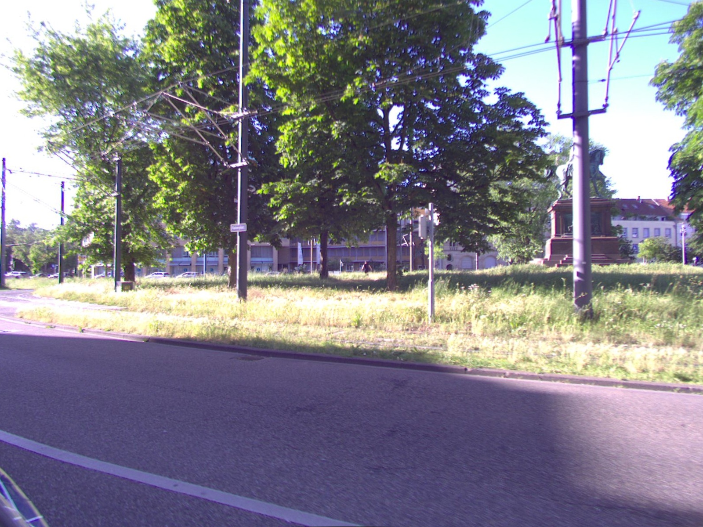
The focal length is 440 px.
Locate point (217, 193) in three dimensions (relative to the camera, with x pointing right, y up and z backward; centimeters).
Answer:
(-637, 322, -2068)

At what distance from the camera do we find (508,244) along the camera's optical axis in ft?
194

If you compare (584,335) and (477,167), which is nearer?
(584,335)

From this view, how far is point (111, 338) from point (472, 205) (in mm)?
10972

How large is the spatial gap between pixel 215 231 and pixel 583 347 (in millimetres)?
17539

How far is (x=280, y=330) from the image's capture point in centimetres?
1047

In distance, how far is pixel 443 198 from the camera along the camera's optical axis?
550 inches

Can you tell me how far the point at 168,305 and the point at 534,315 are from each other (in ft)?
44.1

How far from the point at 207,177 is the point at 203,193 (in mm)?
1571

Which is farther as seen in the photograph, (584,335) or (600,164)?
(600,164)

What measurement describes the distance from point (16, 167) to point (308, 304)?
14699 millimetres

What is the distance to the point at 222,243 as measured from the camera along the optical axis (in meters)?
20.9

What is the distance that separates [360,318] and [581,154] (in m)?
6.85

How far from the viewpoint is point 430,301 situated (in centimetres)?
1265

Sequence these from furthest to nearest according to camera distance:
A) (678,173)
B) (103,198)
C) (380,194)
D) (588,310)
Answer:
(103,198) → (678,173) → (380,194) → (588,310)

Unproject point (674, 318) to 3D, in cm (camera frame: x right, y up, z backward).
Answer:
(736, -122, -1009)

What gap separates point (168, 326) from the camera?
35.1 ft

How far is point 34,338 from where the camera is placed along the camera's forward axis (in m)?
10.2

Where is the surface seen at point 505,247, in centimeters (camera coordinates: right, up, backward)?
(2164, 218, -6170)

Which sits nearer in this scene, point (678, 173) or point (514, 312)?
point (514, 312)

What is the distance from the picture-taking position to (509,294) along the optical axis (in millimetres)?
12490

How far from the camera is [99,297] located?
21.4 meters

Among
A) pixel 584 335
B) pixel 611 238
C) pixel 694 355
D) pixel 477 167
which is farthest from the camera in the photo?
pixel 611 238
